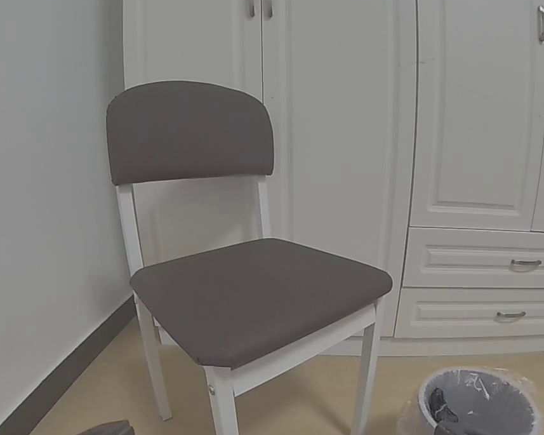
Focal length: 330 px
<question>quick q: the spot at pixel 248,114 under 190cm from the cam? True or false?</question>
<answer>True</answer>
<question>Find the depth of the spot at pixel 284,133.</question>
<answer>86.7cm</answer>
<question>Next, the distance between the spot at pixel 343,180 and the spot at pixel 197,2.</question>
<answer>62.1cm</answer>
